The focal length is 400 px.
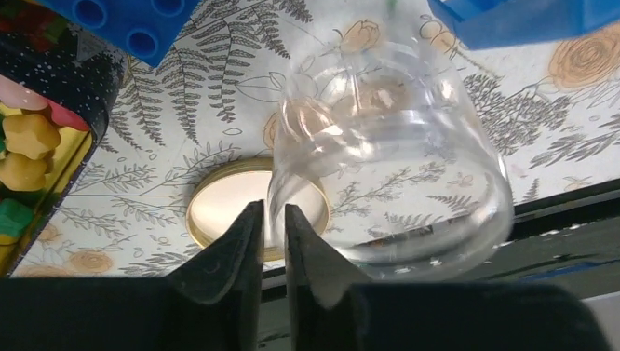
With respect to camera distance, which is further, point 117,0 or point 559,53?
point 559,53

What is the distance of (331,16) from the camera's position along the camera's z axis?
0.171 metres

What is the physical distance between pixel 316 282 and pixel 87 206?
202 millimetres

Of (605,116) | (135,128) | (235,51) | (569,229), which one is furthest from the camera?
(569,229)

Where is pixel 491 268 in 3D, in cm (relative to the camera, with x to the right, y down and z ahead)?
(14.5, 7.4, 33.3)

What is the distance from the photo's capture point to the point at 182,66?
0.579 feet

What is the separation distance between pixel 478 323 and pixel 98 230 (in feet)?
0.847

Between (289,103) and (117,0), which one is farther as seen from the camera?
(289,103)

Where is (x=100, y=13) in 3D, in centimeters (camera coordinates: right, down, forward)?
(-6.1, -4.7, 10.9)

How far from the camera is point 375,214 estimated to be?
26.8cm

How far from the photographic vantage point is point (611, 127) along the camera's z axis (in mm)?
240

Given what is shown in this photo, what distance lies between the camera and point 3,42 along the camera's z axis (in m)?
0.115

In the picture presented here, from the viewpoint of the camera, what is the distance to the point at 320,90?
186 mm

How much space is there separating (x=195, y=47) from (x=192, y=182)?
84 millimetres

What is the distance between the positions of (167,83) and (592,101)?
22.3 centimetres

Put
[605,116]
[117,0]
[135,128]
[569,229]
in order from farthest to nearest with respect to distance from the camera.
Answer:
[569,229] → [605,116] → [135,128] → [117,0]

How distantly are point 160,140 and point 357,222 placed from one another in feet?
0.453

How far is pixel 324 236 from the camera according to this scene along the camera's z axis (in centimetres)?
27.6

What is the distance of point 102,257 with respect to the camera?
264 mm

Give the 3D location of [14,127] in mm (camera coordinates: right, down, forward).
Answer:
(-129, -21, 163)

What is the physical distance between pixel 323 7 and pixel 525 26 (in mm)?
102

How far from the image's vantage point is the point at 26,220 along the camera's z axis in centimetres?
20.6

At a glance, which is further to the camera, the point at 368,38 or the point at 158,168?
the point at 158,168
